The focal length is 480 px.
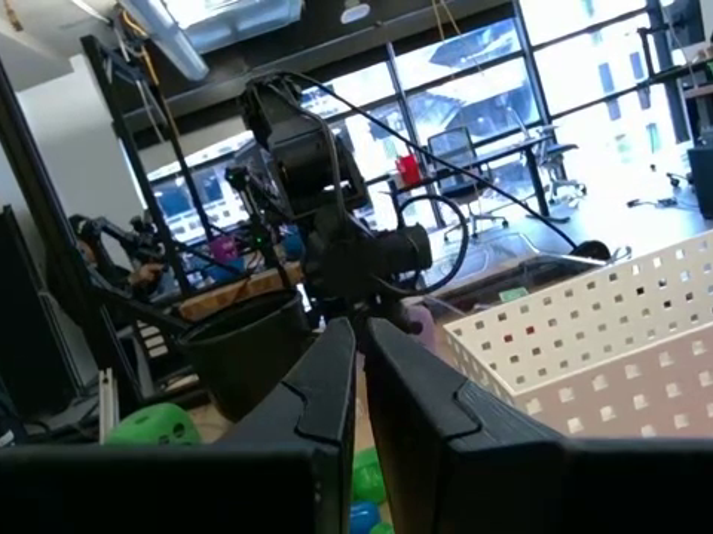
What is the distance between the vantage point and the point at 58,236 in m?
0.666

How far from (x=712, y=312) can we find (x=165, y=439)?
1.819 feet

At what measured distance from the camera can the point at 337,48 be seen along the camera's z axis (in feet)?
13.522

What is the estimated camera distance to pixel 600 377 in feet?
0.934

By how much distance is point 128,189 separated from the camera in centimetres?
337.2

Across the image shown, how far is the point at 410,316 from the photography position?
50.5 centimetres

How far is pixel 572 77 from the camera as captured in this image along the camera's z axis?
13.875 feet

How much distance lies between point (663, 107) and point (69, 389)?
5.156 metres

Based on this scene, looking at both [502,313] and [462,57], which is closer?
[502,313]

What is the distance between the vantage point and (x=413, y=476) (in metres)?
0.074

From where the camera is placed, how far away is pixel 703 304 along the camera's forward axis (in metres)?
0.439

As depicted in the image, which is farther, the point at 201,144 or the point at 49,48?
the point at 201,144

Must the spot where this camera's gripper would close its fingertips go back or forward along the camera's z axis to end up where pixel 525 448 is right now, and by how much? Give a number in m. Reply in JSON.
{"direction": "back", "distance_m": 0.067}

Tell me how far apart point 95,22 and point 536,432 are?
13.449 feet

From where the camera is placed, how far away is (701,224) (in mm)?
3151

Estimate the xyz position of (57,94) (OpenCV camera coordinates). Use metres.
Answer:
(-2.127, -1.229, 3.271)

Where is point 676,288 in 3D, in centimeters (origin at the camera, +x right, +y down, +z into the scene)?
(27.4, 1.8, 43.4)

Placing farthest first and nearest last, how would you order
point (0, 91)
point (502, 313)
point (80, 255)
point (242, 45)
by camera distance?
point (242, 45) → point (80, 255) → point (0, 91) → point (502, 313)

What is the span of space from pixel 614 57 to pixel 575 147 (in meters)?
0.801

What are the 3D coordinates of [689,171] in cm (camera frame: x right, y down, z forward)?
(243.2, -70.2, 370.0)

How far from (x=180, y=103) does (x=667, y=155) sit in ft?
13.670

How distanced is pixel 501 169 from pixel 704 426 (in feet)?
13.854

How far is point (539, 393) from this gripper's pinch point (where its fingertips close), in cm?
20.8

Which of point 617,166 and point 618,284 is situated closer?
point 618,284

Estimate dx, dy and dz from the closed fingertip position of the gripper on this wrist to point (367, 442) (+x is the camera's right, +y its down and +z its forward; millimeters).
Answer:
(7, 163, 392)

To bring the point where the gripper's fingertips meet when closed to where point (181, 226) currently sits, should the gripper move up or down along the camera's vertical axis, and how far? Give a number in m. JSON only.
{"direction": "up", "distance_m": 0.314}

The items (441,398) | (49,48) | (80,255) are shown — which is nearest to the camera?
(441,398)
